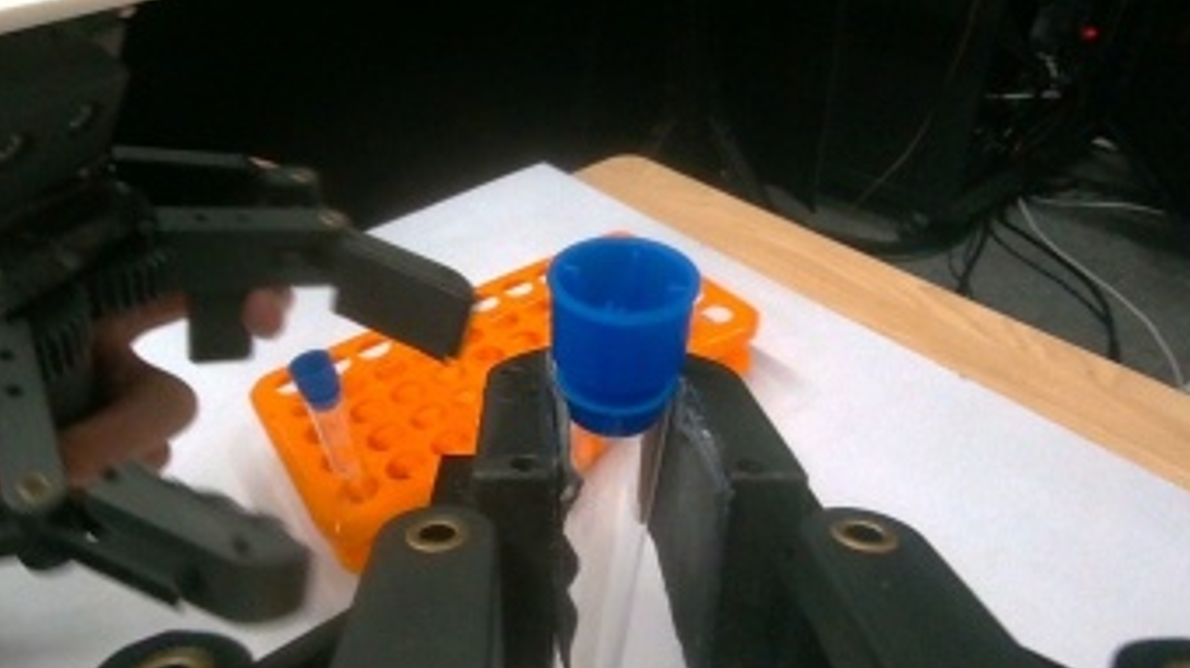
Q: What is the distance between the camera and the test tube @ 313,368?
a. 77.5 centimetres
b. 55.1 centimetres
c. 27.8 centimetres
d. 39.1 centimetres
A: c
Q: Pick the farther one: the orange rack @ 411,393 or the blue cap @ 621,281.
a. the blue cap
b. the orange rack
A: b
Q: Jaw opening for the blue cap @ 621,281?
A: 1.3 centimetres
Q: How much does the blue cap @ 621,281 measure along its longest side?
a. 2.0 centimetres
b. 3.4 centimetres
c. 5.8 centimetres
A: a
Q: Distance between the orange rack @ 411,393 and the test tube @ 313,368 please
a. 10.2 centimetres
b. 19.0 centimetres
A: a
